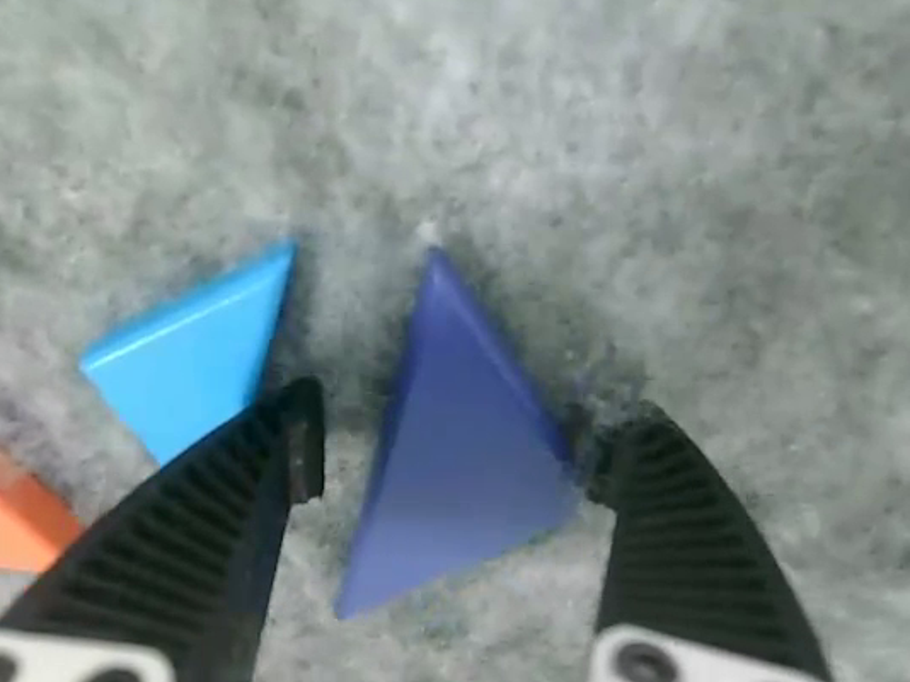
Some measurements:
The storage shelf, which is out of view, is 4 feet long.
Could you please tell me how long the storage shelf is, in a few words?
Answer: 4 feet
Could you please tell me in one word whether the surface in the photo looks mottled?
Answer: Yes
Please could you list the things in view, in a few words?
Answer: Two blue pieces, an orange piece, black gripper fingers, grey surface
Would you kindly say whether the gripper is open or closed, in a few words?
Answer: It is open.
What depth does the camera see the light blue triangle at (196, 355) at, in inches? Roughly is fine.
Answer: 4
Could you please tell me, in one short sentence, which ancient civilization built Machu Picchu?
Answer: The Inca civilization built Machu Picchu.
